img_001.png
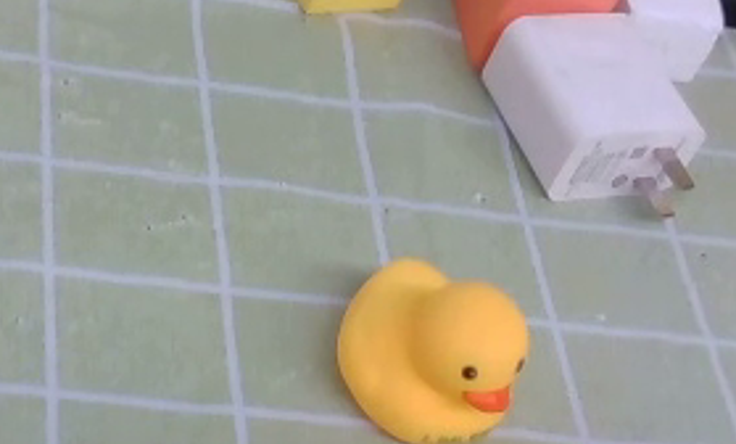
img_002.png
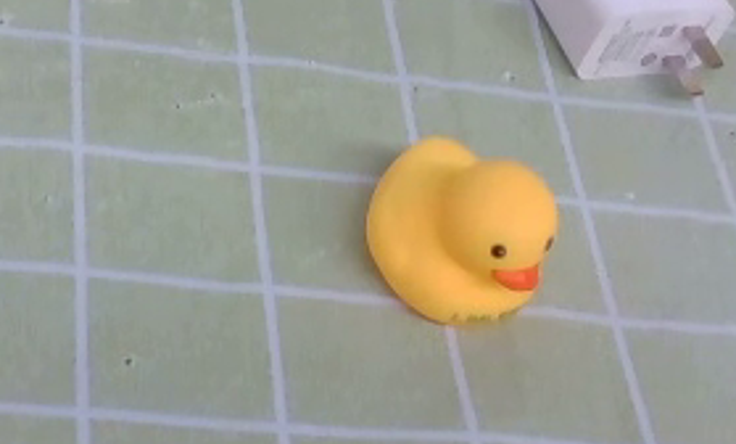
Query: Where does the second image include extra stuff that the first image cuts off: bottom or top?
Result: bottom
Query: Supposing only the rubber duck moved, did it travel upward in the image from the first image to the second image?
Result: yes
